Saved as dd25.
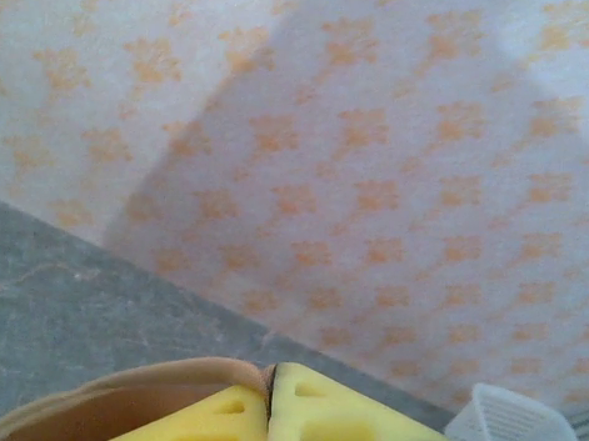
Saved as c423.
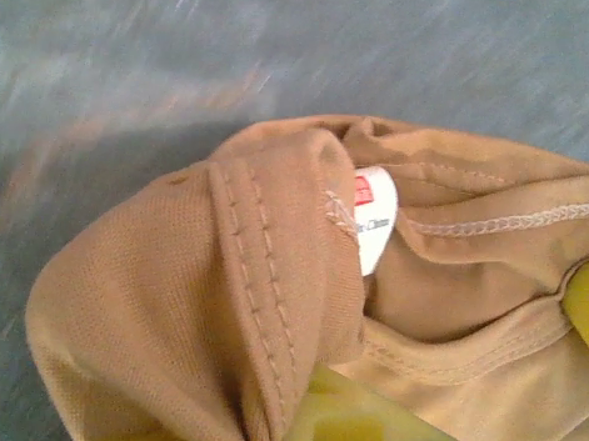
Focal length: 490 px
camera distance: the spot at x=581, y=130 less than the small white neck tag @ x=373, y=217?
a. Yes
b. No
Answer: b. No
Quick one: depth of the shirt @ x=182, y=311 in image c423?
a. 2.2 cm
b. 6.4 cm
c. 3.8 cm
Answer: b. 6.4 cm
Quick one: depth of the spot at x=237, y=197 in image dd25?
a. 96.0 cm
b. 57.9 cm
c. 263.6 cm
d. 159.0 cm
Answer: b. 57.9 cm
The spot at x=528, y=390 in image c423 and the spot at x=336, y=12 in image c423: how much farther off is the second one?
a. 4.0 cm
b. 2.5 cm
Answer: a. 4.0 cm
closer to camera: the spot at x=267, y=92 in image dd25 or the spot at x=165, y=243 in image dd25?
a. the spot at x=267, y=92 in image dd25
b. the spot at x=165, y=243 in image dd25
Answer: a. the spot at x=267, y=92 in image dd25
